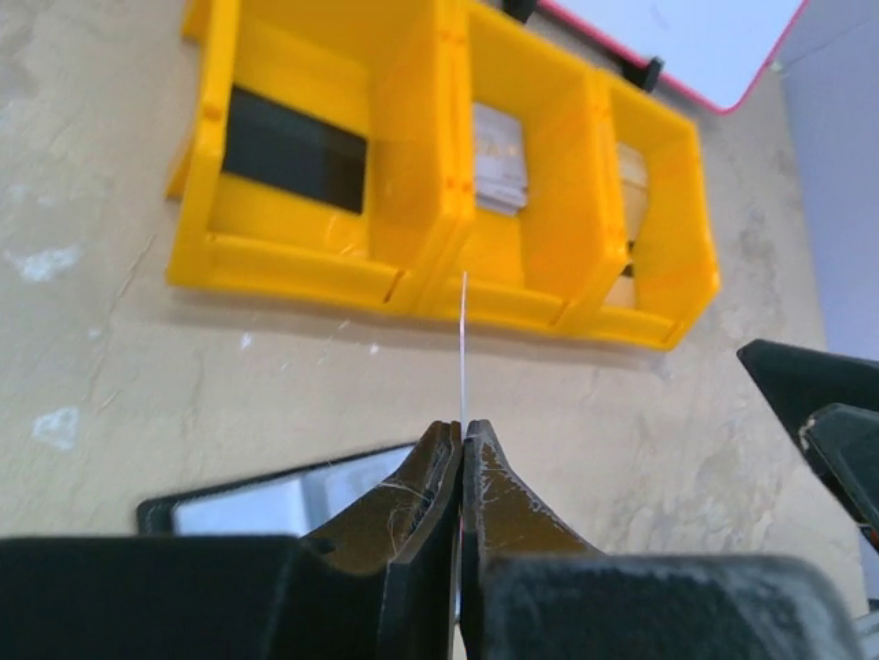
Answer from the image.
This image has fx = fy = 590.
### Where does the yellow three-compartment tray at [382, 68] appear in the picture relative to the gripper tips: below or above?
above

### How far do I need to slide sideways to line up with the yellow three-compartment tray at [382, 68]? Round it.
left: 6 cm

